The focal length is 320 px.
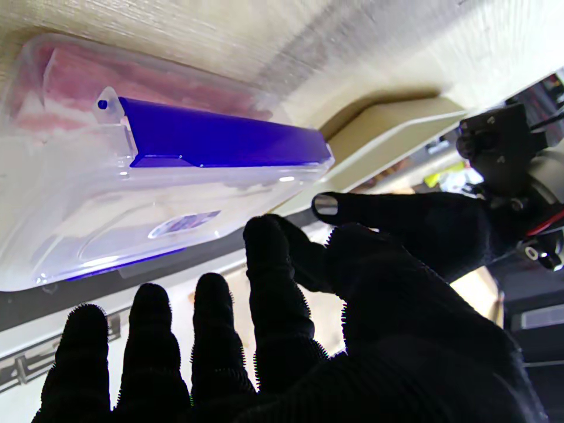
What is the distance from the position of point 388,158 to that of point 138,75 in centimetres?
47.5

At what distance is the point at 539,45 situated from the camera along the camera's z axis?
0.462 metres

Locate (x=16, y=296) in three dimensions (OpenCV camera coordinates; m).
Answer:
(-0.373, 0.120, 0.401)

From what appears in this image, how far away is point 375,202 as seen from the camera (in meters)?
0.221

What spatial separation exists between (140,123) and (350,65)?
0.210 meters

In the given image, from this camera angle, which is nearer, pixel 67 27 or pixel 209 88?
pixel 67 27

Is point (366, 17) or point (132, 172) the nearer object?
point (132, 172)

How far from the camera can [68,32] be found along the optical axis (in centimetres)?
12.1

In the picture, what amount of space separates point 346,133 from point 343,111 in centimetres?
3.4

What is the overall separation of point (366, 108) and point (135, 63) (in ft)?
0.959

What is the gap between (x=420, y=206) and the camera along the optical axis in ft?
0.723

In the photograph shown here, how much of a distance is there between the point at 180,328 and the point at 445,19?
1.900 feet

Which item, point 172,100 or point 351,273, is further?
point 172,100

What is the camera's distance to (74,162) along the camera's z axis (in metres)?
0.101

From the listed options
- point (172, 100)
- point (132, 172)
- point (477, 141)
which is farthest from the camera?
point (477, 141)

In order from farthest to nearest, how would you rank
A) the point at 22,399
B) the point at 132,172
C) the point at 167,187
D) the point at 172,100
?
1. the point at 22,399
2. the point at 172,100
3. the point at 167,187
4. the point at 132,172

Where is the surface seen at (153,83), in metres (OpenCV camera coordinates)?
(-0.069, -0.069, 0.165)

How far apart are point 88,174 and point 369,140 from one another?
31.7 centimetres

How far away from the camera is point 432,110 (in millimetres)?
406

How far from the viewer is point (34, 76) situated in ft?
0.391

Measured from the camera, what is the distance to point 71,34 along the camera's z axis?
0.404ft

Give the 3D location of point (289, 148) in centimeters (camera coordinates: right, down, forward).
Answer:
(0.4, -3.7, 19.0)

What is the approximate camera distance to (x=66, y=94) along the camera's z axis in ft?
0.420
